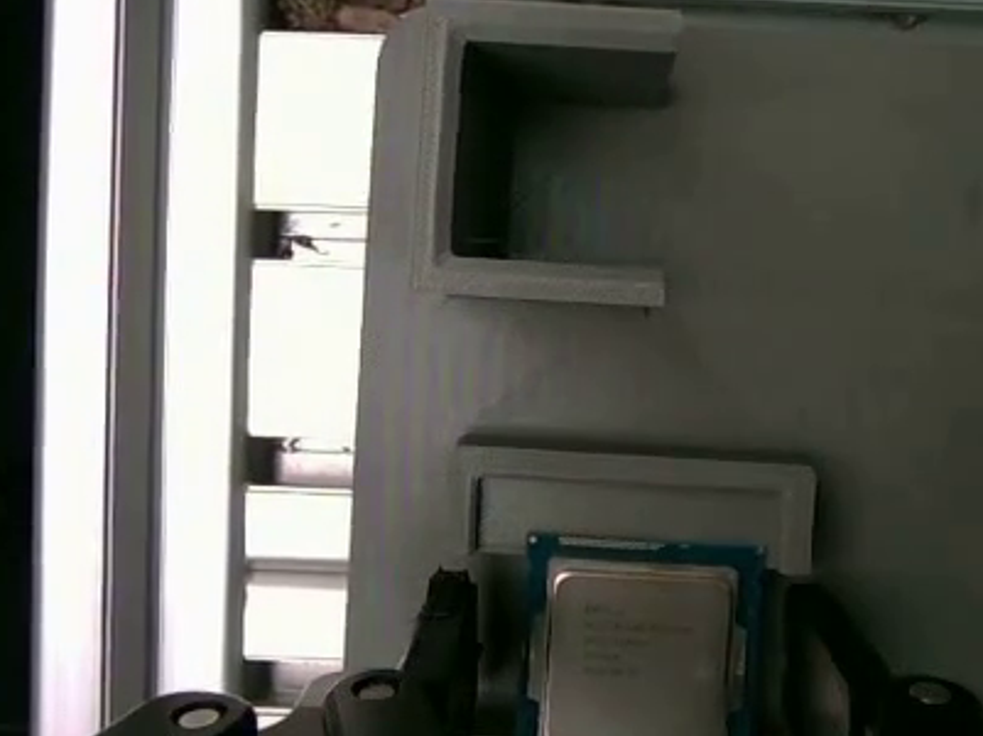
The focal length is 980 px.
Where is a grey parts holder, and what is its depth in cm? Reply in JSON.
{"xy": [516, 79], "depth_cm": 14.7}
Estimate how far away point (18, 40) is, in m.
0.984
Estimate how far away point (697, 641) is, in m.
0.152
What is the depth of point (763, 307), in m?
0.164
